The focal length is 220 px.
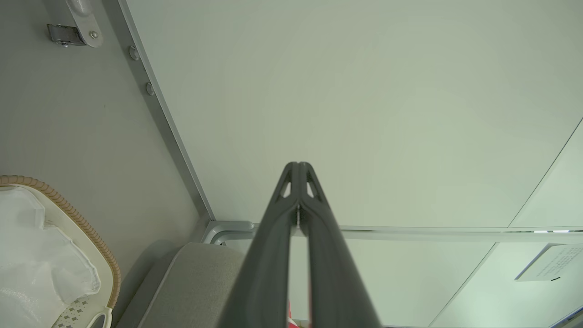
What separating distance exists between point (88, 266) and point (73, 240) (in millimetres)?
64

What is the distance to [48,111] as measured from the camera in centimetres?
39.7

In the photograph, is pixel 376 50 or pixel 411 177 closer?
pixel 376 50

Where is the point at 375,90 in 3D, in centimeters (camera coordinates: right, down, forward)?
(20.6, -16.2, 54.4)

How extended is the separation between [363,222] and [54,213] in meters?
0.822

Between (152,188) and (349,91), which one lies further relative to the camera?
(152,188)

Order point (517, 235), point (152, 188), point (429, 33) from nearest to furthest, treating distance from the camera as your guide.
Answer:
point (429, 33), point (152, 188), point (517, 235)

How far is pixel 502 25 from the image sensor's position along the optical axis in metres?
0.428

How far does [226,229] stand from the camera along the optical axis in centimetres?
93.0

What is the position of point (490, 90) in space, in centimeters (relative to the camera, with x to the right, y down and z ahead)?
(46.7, -15.4, 50.1)

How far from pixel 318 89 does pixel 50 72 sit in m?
0.564

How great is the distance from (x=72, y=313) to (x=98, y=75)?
494 millimetres

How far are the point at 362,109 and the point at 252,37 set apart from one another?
32.4cm

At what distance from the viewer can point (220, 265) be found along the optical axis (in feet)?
2.019

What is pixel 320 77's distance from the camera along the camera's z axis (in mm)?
545

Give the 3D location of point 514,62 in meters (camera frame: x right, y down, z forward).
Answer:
(0.491, -0.206, 0.462)

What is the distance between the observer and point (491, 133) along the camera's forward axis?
0.559 m

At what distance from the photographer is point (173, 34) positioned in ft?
1.708

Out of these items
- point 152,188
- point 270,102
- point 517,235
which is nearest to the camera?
point 270,102

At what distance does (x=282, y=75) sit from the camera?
1.814ft

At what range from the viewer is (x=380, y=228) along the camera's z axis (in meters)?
0.830

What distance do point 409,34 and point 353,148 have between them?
30.9cm

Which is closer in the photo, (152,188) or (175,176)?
(152,188)
